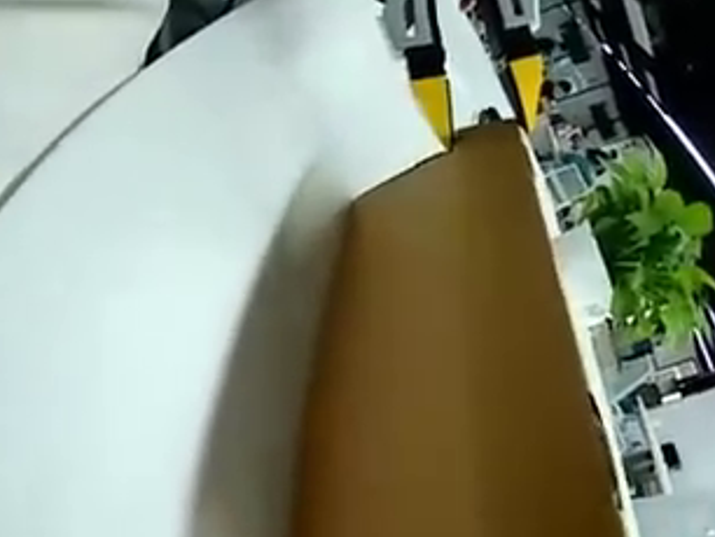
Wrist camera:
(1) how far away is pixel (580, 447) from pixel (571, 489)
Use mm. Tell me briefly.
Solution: Between pixel (571, 489) and pixel (580, 447), the distance is 12 mm.
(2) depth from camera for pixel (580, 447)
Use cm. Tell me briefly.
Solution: Along the camera's viewing axis, pixel (580, 447) is 11.3 cm out.
